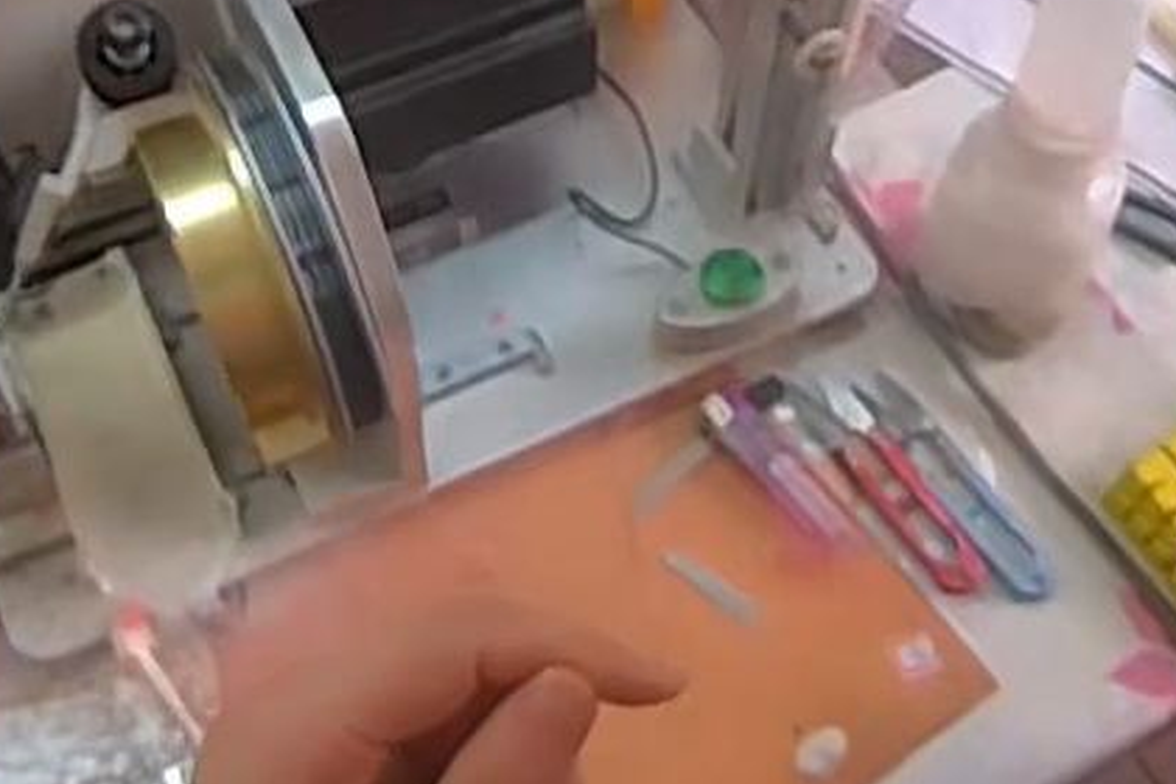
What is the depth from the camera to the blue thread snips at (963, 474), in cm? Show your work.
Edge pixels: (872, 370), (1042, 601)
True size parallel to the image plane ≈ 10.7 cm
Apparent size = √((1042 - 872)² + (601 - 370)²) = 287 px
Focal length ≈ 1570 px
Depth = focal length × true size / apparent size = 1570 × 10.7 / 287 = 58.5 cm
